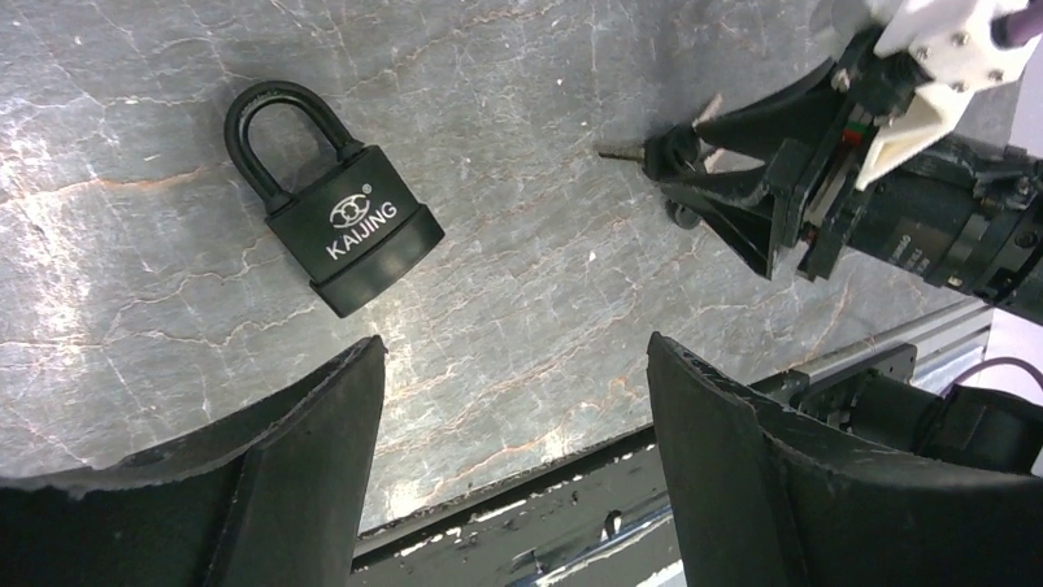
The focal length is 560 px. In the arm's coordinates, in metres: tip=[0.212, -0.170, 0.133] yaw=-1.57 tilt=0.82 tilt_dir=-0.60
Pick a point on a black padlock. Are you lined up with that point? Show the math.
Black padlock: at (352, 226)
Spot straight below the gripper: (396, 277)
Gap right in the picture: about -0.016 m
Gap up in the picture: about 0.021 m
Picture right, in the arm's axes = (cos(yaw), sin(yaw)) = (cos(-1.57), sin(-1.57)) = (0.001, -1.000)
Picture up, in the arm's axes = (-sin(yaw), cos(yaw)) = (1.000, 0.001)
Move = gap right * picture right + gap up * picture up = -0.016 * (0.001, -1.000) + 0.021 * (1.000, 0.001) = (0.021, 0.016) m
Goal = tip + move = (0.212, -0.170) + (0.021, 0.016) = (0.233, -0.154) m
Length of the move = sqrt(0.021^2 + 0.016^2) = 0.026 m
Lined up (within 0.02 m)? 0.026 >= 0.02, so no
